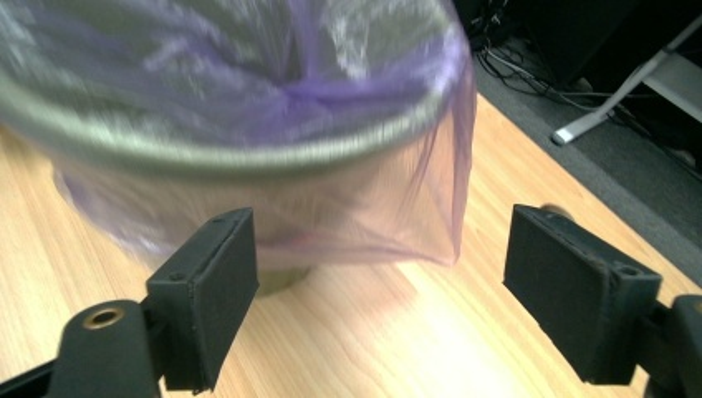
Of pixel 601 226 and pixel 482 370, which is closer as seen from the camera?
pixel 482 370

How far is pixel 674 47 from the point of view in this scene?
54.82 inches

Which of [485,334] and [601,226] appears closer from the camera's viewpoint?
[485,334]

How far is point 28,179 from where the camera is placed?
0.29 m

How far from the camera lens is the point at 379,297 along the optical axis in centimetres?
30.8

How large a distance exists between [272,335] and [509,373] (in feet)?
0.65

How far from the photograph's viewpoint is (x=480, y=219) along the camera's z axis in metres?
0.38

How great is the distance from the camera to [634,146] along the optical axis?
1.68 metres

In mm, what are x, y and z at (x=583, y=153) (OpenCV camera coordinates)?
(1024, -200, 1569)

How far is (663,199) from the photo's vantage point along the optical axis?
150.9cm

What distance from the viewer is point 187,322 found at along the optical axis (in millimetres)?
63

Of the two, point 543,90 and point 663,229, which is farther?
point 543,90

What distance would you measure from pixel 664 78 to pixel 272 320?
1.91m

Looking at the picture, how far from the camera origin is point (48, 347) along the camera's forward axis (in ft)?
0.77

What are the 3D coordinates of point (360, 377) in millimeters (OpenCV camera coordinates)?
(7, 134, 270)

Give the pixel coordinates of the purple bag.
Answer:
(389,216)

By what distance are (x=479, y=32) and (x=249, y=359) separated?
1845 mm

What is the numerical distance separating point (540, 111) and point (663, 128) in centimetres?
60.9
